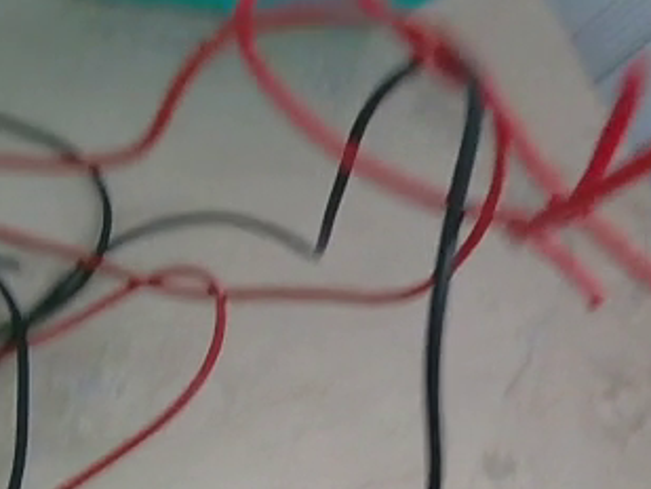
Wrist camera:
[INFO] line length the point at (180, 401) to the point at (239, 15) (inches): 8.1
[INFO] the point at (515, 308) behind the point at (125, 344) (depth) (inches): 5.5
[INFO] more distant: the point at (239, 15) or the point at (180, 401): point at (239, 15)
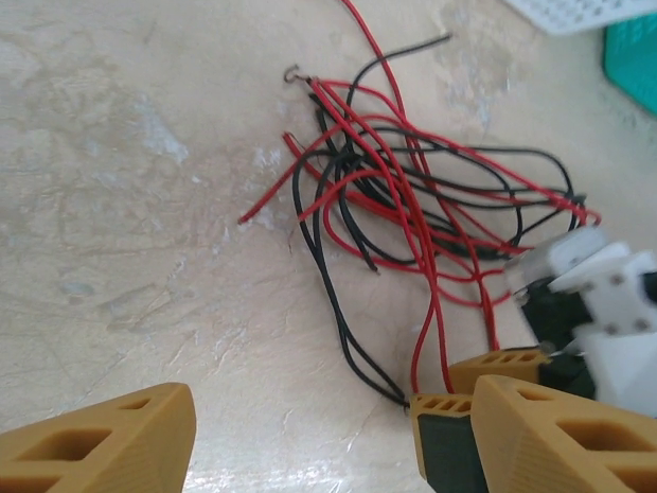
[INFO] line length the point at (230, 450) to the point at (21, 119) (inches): 6.8
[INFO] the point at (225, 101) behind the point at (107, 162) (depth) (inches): 1.1
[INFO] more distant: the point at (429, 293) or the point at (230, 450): point at (429, 293)
